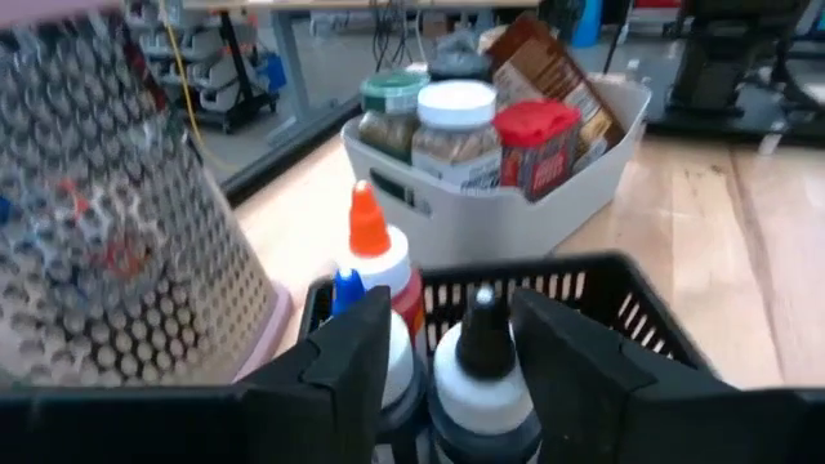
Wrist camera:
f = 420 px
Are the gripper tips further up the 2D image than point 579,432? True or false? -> true
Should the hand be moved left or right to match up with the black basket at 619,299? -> right
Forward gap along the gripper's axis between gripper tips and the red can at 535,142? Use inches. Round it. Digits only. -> 6
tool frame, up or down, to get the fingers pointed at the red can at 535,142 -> up
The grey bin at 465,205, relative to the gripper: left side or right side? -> right
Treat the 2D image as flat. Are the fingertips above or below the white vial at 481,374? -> above
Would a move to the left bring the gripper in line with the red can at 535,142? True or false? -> false
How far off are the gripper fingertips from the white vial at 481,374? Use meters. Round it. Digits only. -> 0.02
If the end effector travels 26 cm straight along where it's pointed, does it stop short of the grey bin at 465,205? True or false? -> false
